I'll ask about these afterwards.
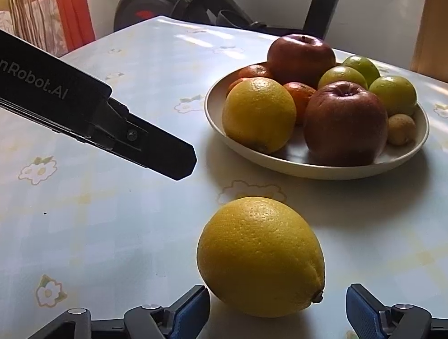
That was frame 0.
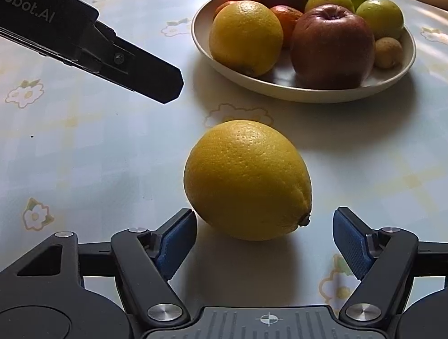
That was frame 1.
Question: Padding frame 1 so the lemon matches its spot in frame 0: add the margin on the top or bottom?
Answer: top

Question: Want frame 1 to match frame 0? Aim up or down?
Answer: up

